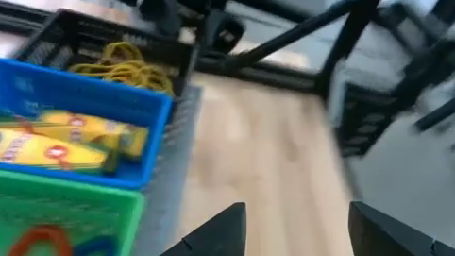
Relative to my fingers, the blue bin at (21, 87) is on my left.
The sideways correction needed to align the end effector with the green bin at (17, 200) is 20 centimetres left.
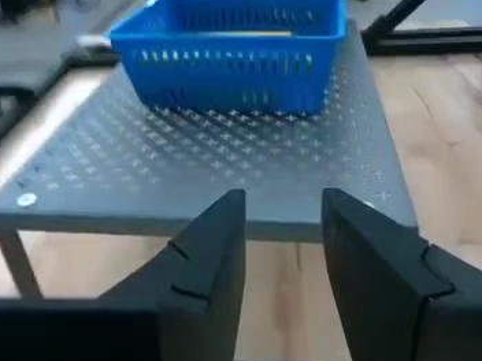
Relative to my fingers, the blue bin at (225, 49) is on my left.
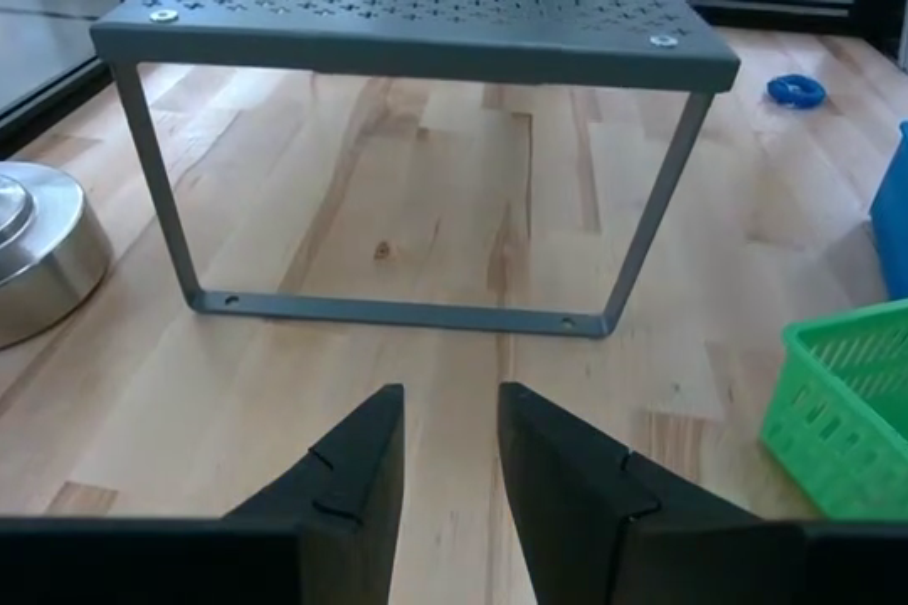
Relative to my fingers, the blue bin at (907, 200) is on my right.
